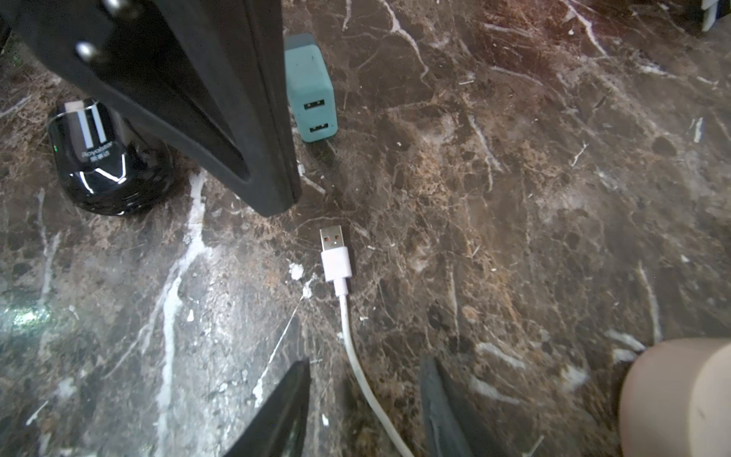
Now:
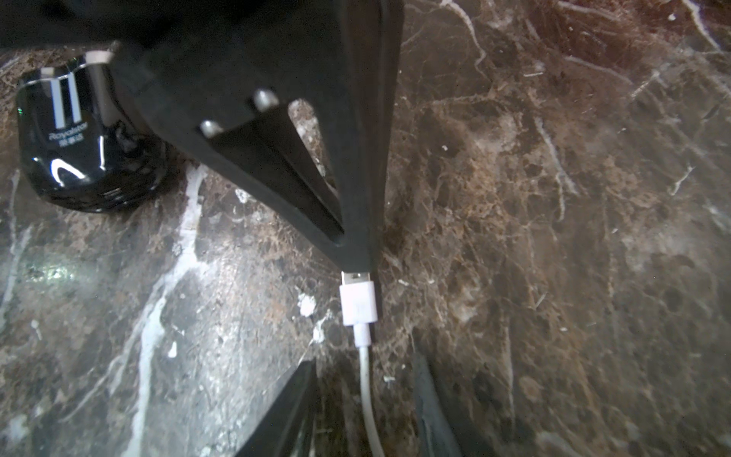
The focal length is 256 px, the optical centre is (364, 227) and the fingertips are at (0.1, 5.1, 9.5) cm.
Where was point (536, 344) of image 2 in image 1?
[474, 282]
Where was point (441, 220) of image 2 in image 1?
[398, 198]
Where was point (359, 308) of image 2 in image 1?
[337, 266]
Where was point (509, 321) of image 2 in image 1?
[453, 268]
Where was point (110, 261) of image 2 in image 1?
[131, 254]
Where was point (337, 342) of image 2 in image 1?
[322, 296]
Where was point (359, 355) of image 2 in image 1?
[339, 302]
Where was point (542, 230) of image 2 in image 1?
[476, 200]
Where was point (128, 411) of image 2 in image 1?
[158, 365]
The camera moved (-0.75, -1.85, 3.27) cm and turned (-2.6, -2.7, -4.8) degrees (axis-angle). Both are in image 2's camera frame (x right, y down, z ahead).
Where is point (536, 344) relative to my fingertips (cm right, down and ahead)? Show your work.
Match in image 1: (474, 282)
Lens distortion: small
Corrected for the turn = (474, 282) rotated by (2.6, 2.7, 4.8) degrees = (483, 281)
Shift in y = 281 − 344 = -63 px
Pixels from centre = 281 − 227 = 54 px
Depth = (focal length × move down − pixels from centre × move ahead) ÷ shift = (256 × (-1.85) − 54 × 3.27) ÷ (-63) = (-473.6 − 176.58) ÷ (-63) = -650.18 ÷ (-63) = 10.3 cm
Right of the camera ≈ 6.9 cm
Down from the camera ≈ 4.4 cm
From the fingertips = (right, down, depth) − fingertips = (6.9, 4.4, 10.3) − (0.1, 5.1, 9.5) = (6.8, -0.7, 0.8) cm
Would the fingertips close on that exact spot? no
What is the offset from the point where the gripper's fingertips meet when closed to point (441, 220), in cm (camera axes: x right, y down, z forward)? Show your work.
Match in image 1: (398, 198)
Lens distortion: small, but non-square pixels can throw off triangulation
Depth ≈ 12.7 cm
Right of the camera = (x − centre x) × depth ÷ focal length = (441 − 364) × 12.7 ÷ 256 = 3.8 cm
Down from the camera = (y − centre y) × depth ÷ focal length = (220 − 227) × 12.7 ÷ 256 = -0.3 cm
From the fingertips = (right, down, depth) − fingertips = (3.8, -0.3, 12.7) − (0.1, 5.1, 9.5) = (3.7, -5.4, 3.2) cm
Would the fingertips close on that exact spot? no
